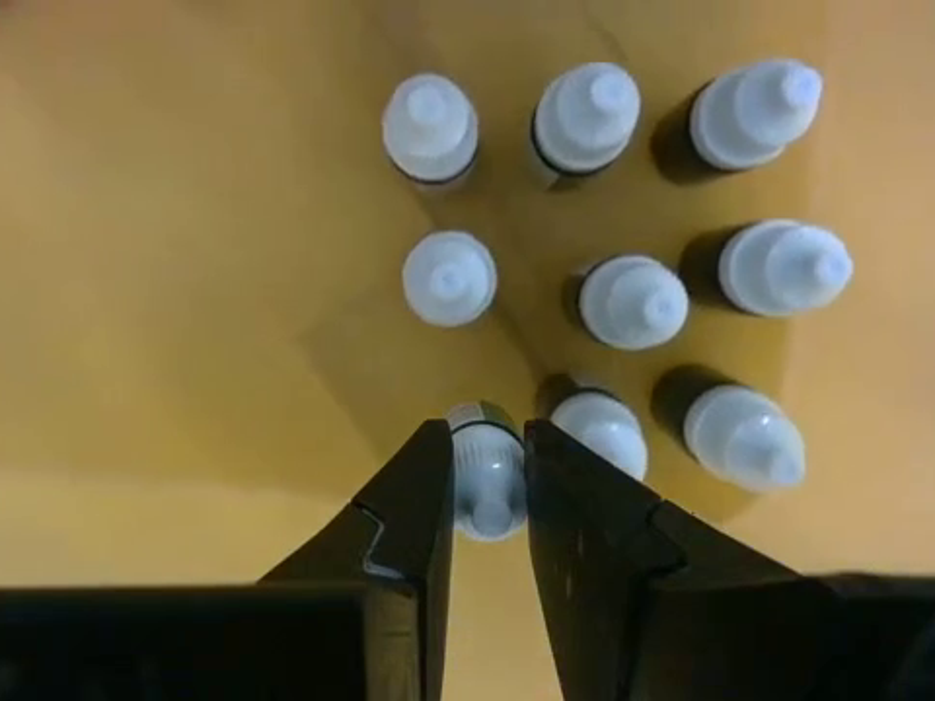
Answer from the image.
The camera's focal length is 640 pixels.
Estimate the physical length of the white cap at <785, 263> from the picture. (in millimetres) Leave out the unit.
23
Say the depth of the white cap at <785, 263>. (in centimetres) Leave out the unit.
10.7
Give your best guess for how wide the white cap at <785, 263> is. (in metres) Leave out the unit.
0.016
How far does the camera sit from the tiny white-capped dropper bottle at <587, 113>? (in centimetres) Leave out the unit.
10.4
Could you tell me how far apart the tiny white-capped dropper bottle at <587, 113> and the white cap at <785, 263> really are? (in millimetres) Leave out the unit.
42
